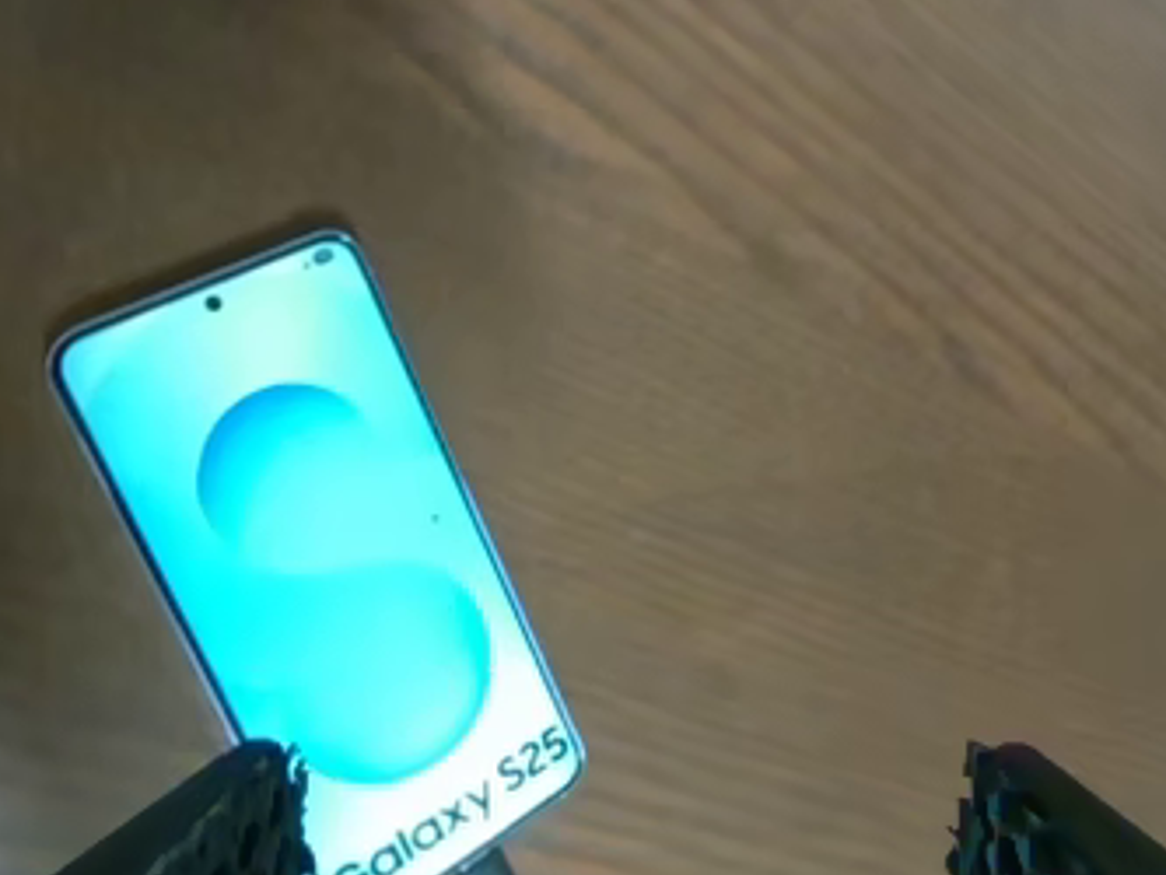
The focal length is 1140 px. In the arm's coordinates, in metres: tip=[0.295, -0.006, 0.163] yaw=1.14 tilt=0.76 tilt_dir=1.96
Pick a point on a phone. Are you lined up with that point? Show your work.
Phone: pixel (239, 390)
Spot straight below the gripper: (178, 617)
Offset right in the image ≈ 0.010 m
Offset up in the image ≈ 0.048 m
Image right, in the arm's axes = (cos(yaw), sin(yaw)) = (cos(1.14), sin(1.14)) = (0.418, 0.909)
Image up, in the arm's axes = (-sin(yaw), cos(yaw)) = (-0.909, 0.418)
Move = offset right * image right + offset up * image up = 0.010 * (0.418, 0.909) + 0.048 * (-0.909, 0.418) = (-0.039, 0.029) m
Target = tip + move = (0.295, -0.006) + (-0.039, 0.029) = (0.256, 0.023) m
Distance to move = sqrt((-0.039)^2 + 0.029^2) = 0.049 m
Lined up (within 0.02 m)? 0.049 >= 0.02, so no
